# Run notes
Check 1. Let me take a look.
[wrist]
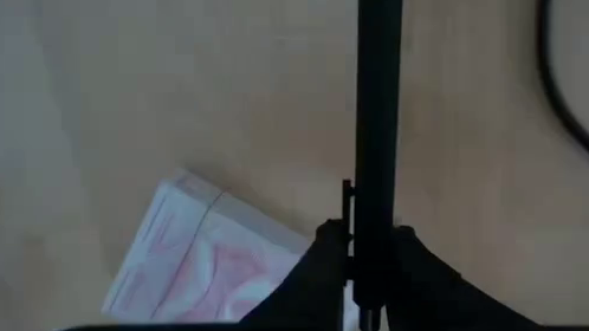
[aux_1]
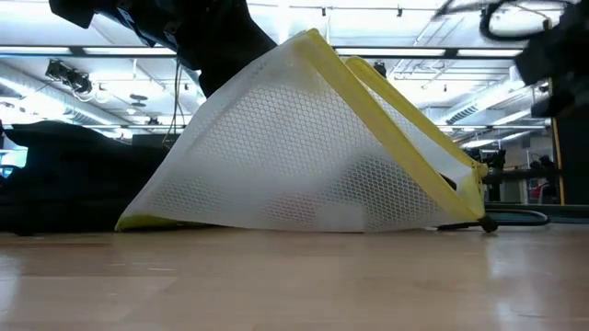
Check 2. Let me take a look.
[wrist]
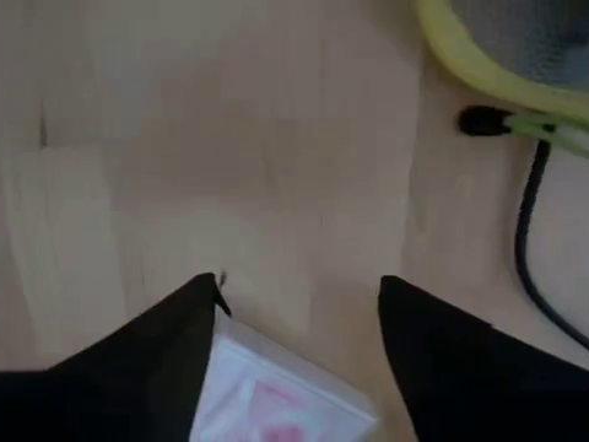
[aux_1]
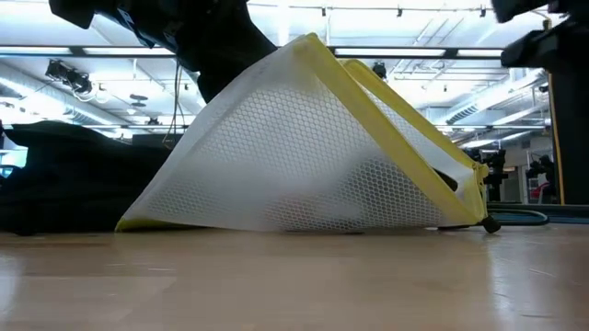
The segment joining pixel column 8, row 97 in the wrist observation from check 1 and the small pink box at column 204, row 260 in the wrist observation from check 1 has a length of nine centimetres.
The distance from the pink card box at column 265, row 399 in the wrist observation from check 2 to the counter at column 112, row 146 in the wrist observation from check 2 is twelve centimetres.
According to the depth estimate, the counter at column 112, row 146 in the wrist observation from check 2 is fourteen centimetres from the camera.
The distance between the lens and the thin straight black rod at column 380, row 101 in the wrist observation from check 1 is eight centimetres.
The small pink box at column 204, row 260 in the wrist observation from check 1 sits fourteen centimetres from the camera.
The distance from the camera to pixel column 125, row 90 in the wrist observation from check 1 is fourteen centimetres.
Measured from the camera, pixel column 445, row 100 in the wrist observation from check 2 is sixteen centimetres away.
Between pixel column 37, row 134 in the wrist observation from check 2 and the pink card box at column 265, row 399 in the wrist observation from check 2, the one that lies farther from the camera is the pink card box at column 265, row 399 in the wrist observation from check 2.
